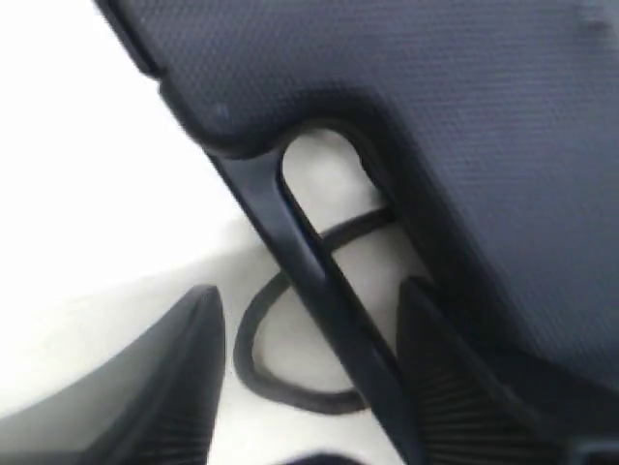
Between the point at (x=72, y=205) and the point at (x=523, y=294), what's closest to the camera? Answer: point at (x=523, y=294)
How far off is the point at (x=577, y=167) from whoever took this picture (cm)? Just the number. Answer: 11.0
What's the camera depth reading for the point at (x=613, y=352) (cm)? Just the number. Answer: 11.1
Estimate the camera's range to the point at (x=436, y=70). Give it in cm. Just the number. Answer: 10.7
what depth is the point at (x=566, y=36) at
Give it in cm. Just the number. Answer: 10.8
